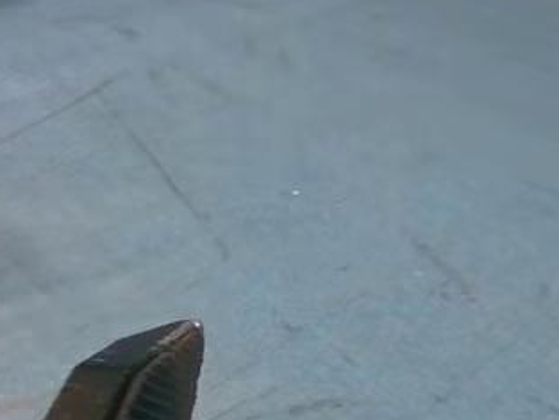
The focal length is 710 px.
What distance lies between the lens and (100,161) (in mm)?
249

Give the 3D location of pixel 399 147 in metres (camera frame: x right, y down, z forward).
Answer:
(0.045, -0.023, 0.262)

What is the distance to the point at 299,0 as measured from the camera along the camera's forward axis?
1.235 feet

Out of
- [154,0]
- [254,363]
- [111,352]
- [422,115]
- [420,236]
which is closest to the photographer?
[111,352]

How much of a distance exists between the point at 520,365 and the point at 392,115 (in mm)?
131

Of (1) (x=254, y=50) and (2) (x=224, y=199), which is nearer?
(2) (x=224, y=199)

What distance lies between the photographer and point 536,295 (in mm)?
199

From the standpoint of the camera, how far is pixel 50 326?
185mm

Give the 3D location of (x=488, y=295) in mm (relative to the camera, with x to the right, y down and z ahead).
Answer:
(60, 25, 198)

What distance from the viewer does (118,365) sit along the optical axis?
0.082m

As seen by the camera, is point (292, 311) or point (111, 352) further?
point (292, 311)

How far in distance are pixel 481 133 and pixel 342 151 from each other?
0.191 ft

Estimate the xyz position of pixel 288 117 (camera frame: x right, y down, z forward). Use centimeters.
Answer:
(0.4, -3.5, 27.8)

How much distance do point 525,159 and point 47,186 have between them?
0.551ft

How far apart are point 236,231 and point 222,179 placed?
0.029 m

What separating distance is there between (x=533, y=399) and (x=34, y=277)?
0.449 feet

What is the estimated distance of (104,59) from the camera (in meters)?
0.313

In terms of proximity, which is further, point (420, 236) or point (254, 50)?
point (254, 50)

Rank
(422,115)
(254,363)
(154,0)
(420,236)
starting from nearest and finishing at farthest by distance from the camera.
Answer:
(254,363), (420,236), (422,115), (154,0)

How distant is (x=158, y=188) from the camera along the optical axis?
0.237 metres

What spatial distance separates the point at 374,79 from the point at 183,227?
128 millimetres

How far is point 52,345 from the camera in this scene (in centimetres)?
18.0

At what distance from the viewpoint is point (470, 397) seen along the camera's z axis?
16.7 cm
